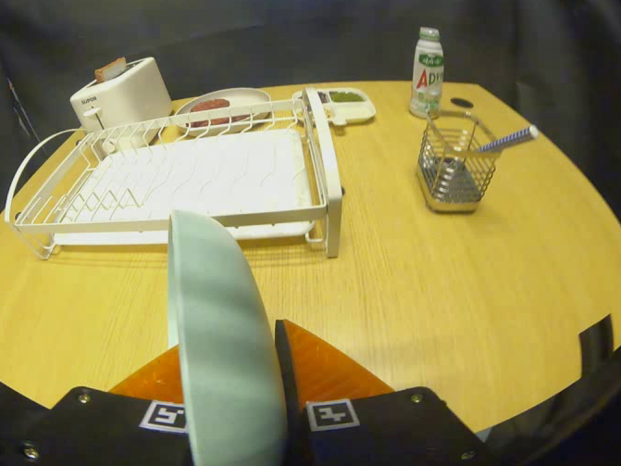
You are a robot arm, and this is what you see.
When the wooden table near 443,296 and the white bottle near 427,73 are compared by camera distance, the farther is the white bottle.
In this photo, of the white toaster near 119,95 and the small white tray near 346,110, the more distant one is the small white tray.
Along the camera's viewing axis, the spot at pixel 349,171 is 39.5 centimetres out.
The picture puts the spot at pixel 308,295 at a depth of 26.3 centimetres.
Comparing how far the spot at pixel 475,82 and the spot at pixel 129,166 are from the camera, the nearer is the spot at pixel 129,166.
